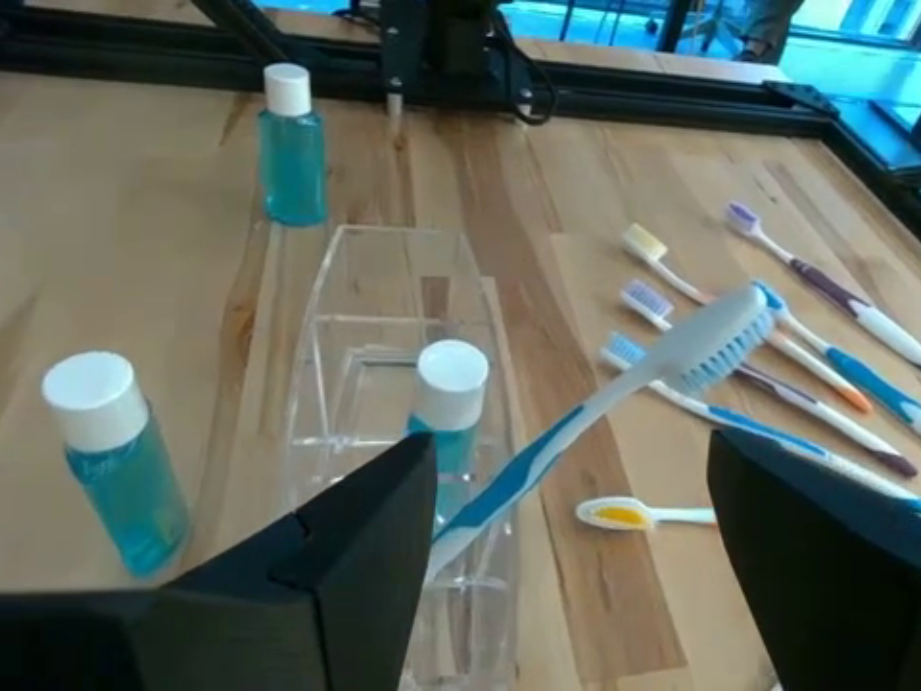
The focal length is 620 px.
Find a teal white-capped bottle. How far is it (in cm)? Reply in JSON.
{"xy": [455, 367], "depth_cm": 19.6}
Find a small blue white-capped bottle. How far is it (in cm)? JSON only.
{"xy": [93, 392], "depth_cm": 17.2}
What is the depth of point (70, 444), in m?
0.179
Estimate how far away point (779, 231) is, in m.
0.472
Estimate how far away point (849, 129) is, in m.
0.594
